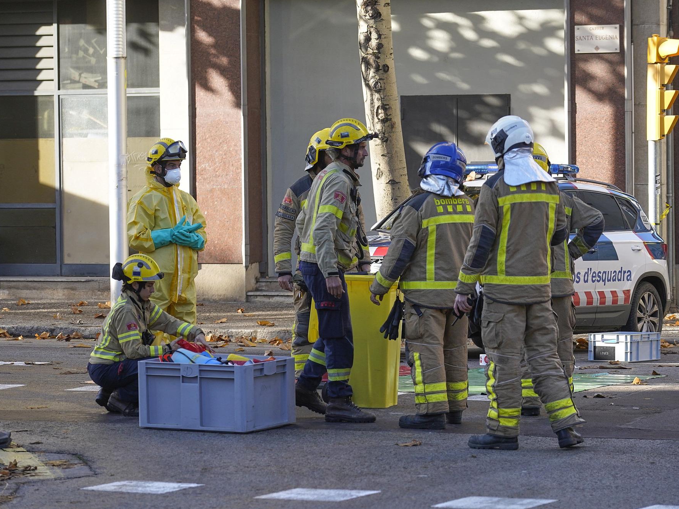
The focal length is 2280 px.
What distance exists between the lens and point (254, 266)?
111 feet

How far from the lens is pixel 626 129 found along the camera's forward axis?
3196 centimetres

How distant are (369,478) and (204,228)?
6.17 metres

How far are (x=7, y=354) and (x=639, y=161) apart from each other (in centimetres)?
1151

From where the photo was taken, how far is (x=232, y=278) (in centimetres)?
3351

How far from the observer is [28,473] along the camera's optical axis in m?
12.6

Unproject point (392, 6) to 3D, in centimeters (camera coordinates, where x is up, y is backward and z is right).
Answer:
(375, -3443, 80)

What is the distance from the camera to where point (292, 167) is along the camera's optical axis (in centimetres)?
3507

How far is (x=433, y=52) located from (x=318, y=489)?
911 inches

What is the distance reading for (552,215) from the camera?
13782 millimetres

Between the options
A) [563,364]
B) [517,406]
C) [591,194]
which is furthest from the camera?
[591,194]

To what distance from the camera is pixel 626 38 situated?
104ft

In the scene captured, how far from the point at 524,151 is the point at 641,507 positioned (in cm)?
367

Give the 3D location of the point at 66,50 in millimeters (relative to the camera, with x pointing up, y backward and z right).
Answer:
(3232, -36148, -4335)

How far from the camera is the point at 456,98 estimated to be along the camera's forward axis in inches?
1343

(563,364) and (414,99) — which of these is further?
(414,99)

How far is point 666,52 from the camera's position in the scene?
28.4m

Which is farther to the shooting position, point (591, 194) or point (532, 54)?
point (532, 54)

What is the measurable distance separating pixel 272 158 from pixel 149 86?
219 centimetres

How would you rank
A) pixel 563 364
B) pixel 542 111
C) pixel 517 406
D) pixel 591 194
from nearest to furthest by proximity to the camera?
pixel 517 406, pixel 563 364, pixel 591 194, pixel 542 111

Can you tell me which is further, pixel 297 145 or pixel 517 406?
pixel 297 145

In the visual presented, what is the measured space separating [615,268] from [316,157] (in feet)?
24.6

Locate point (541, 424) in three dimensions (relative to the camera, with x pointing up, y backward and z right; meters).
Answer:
(-1.16, -15.49, 1.38)
